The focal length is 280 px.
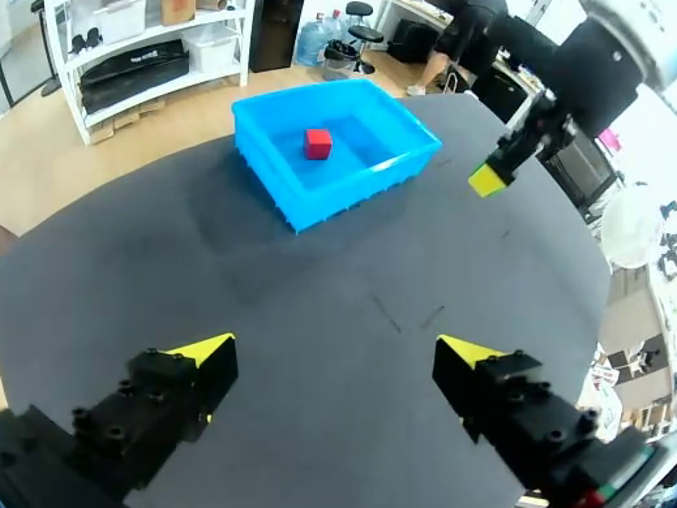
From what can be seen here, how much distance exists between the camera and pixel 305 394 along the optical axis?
0.22m

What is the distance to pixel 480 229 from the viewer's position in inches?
14.94

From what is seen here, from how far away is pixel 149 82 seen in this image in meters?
1.05

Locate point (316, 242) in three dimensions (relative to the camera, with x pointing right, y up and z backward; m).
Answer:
(-0.024, 0.012, -0.297)

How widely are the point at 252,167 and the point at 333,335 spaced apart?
0.709 ft

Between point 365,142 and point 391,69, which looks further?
point 391,69

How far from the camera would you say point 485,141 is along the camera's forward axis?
0.53 meters

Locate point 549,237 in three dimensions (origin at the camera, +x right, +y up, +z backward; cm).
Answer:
(43.0, 2.6, -43.7)

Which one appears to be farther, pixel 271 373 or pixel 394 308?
pixel 394 308

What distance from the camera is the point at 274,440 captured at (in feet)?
0.64

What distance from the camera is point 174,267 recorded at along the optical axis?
242mm

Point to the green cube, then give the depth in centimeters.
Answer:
[488, 179], 18.6 centimeters

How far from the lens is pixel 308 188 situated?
324mm

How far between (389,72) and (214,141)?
2.39 m

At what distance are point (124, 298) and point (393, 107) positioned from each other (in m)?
0.42

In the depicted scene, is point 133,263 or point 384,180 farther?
point 384,180

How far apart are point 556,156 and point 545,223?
4.608 feet

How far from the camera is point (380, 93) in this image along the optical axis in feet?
1.17
